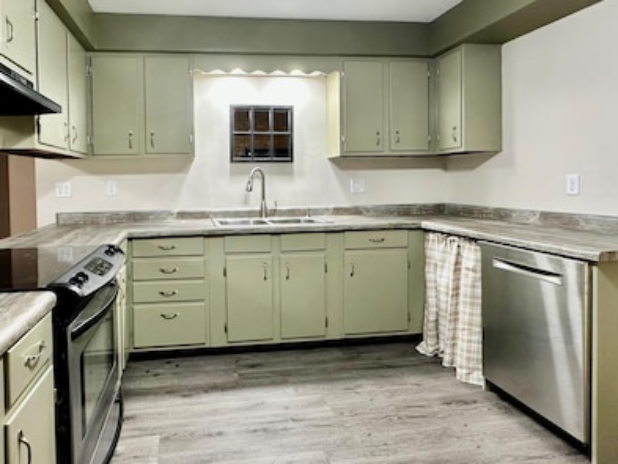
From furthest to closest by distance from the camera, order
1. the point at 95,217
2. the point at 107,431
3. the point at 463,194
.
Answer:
the point at 463,194, the point at 95,217, the point at 107,431

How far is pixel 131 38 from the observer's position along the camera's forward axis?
9.59ft

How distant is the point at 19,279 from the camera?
4.49 ft

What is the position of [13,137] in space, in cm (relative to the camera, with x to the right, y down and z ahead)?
(-150, -48, 204)

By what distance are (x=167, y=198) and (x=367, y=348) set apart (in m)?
1.83

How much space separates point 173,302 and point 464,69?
2.60 metres

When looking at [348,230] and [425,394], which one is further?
[348,230]

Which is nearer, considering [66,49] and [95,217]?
[66,49]

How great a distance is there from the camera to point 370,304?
3.36m

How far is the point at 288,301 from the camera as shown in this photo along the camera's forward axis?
3184 mm

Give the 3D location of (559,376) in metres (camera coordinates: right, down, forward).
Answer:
(1.09, 0.63, 2.31)

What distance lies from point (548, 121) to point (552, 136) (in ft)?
0.33

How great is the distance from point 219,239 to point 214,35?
1.49m

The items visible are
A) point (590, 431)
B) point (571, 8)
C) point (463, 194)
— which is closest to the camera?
point (590, 431)

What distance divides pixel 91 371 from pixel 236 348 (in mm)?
1642

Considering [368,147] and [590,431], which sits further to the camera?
[368,147]

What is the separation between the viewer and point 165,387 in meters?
2.64

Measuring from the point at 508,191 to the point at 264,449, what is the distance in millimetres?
2381

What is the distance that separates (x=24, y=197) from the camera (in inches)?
120

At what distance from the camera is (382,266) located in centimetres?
335

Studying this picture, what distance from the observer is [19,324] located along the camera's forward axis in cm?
101

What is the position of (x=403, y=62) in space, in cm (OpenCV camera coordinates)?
(71, -134, 357)

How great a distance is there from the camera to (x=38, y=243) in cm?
225
